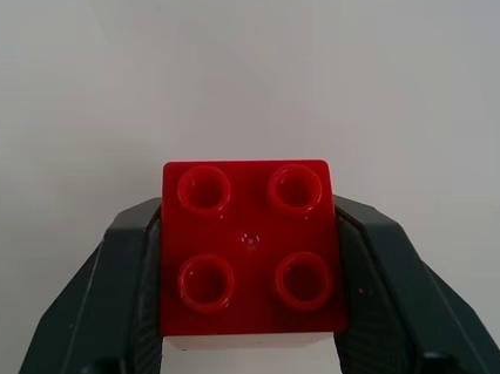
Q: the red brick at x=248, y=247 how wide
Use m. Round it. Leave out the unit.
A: 0.03
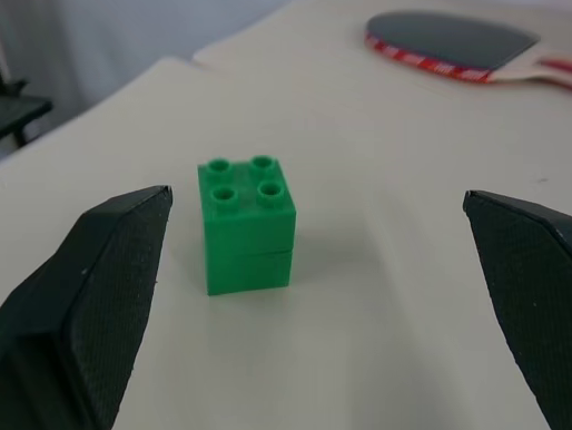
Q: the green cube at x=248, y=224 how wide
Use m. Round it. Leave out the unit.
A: 0.03
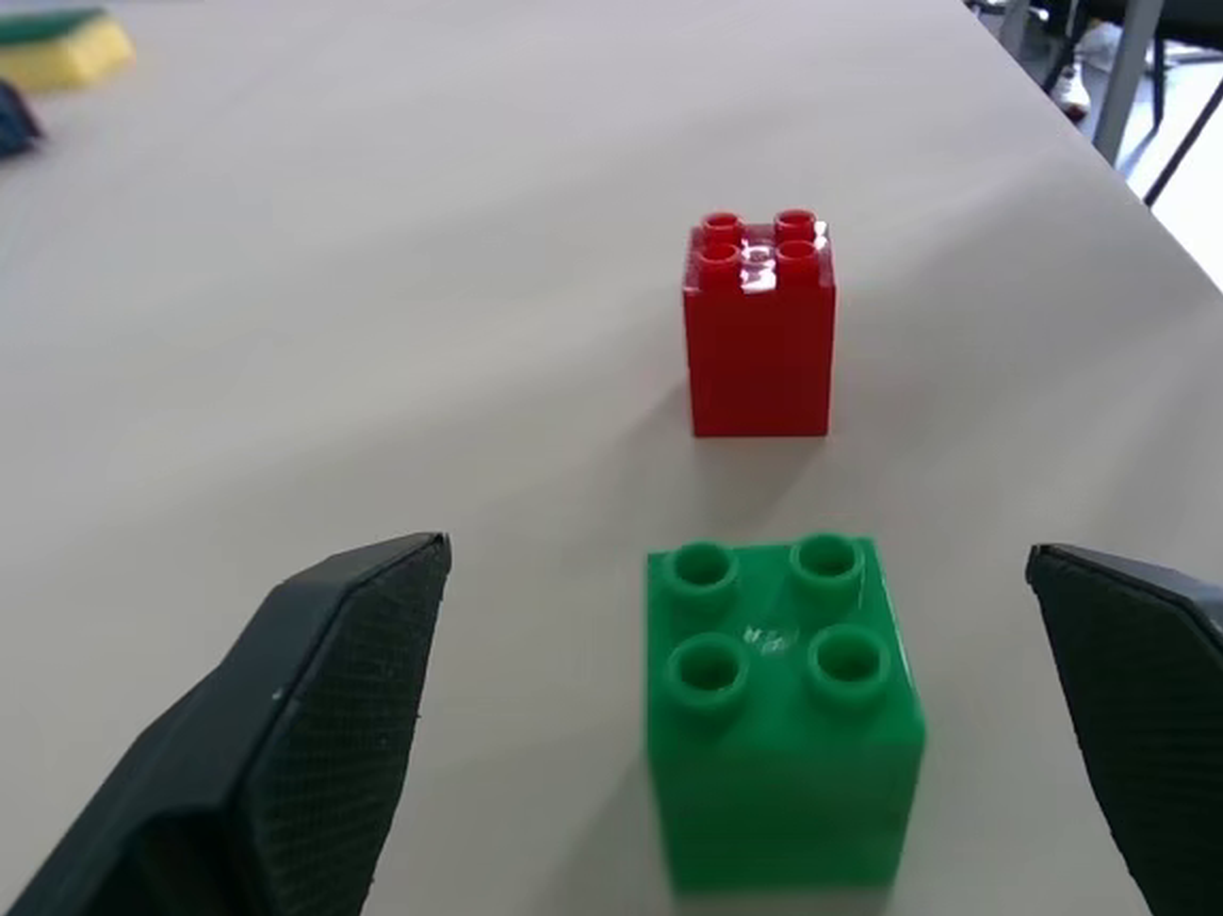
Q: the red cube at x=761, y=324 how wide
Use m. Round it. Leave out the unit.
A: 0.03
